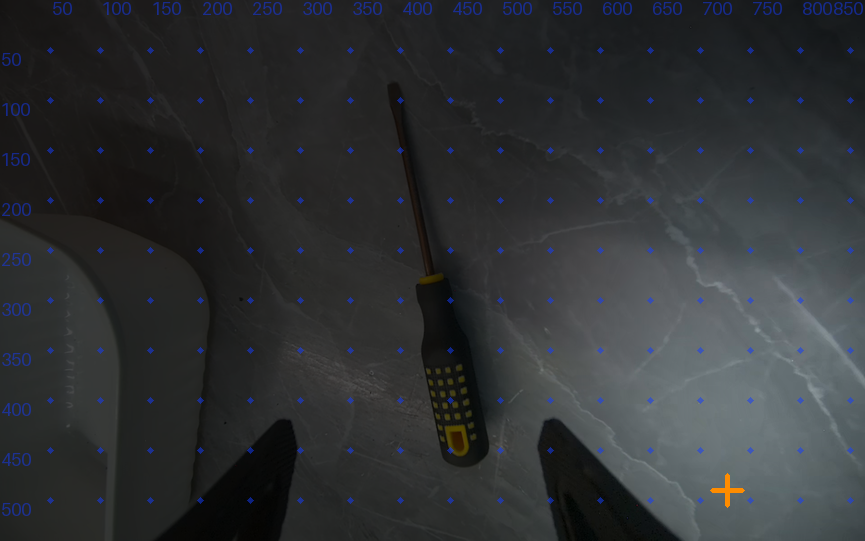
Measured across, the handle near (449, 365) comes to 2.5 centimeters.
